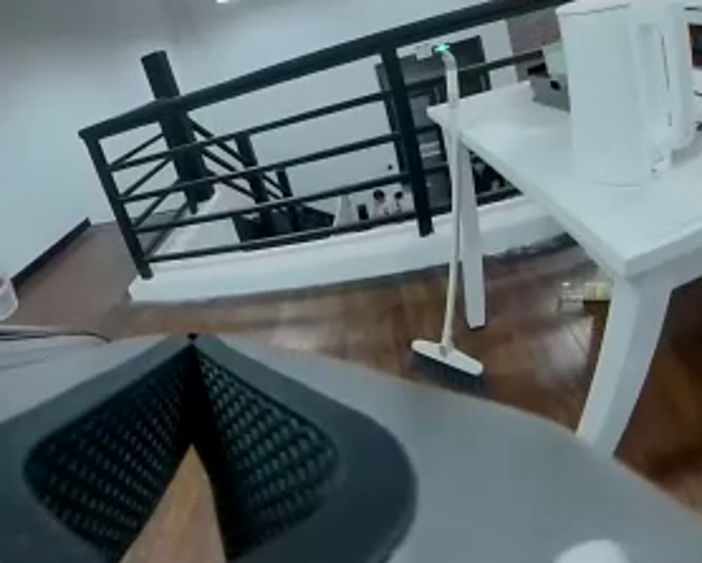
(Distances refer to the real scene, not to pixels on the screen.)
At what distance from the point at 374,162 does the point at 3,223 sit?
5786 millimetres

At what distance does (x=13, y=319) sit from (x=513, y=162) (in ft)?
8.735

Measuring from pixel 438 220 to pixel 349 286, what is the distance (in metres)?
0.485

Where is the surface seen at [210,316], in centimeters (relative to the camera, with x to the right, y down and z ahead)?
(-62.2, 18.5, 172.6)

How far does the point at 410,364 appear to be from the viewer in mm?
1352

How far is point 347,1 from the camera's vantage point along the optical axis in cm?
518.1

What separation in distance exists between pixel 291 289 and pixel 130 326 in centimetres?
82.3

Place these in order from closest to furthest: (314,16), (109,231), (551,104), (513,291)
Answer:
(551,104)
(513,291)
(109,231)
(314,16)

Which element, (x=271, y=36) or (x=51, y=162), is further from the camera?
(x=271, y=36)

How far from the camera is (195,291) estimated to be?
6.020 ft

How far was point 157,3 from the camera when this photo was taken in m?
4.273

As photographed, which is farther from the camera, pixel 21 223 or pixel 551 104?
pixel 21 223

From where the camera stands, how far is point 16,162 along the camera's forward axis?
205.9cm

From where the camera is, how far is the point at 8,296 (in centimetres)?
189.4

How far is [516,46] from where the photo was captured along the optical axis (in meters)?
5.943

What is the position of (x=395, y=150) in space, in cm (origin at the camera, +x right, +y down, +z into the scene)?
(84.7, -219.3, 659.3)

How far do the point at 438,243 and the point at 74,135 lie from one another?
326.0 centimetres

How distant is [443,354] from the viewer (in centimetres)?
122.0

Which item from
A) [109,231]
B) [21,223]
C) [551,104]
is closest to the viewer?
[551,104]

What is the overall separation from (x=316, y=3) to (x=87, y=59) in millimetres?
3986

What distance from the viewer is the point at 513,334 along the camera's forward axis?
1367 mm

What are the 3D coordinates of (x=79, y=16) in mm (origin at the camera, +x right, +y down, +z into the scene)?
(-2692, -2674, 2573)

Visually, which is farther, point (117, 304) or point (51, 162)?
point (51, 162)
